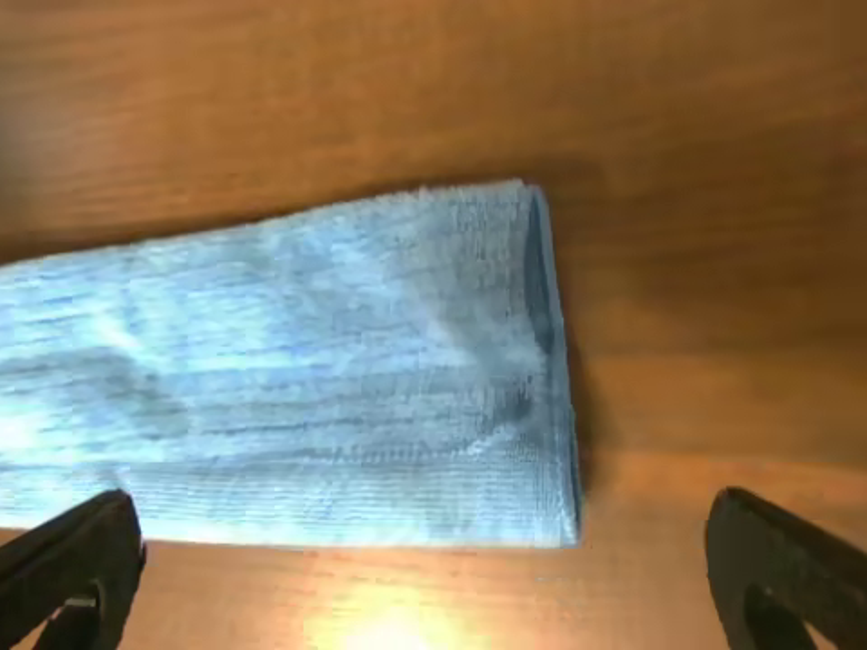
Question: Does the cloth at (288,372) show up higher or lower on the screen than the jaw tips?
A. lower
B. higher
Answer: B.

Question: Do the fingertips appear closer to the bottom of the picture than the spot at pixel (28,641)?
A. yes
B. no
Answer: B.

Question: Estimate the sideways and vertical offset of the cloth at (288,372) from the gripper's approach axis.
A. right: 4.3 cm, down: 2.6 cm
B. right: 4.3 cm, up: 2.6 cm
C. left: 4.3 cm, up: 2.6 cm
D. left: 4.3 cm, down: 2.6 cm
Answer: D.

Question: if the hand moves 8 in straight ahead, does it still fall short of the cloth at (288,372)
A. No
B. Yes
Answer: A.

